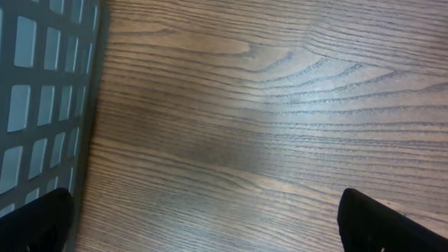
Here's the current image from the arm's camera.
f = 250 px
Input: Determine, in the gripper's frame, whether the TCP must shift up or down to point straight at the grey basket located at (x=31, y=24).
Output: Up
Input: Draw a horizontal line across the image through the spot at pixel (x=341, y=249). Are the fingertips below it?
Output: No
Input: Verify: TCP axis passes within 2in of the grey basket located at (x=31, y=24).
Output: No
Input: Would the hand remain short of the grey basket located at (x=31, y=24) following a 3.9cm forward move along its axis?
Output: Yes
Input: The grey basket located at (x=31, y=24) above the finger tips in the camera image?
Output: Yes
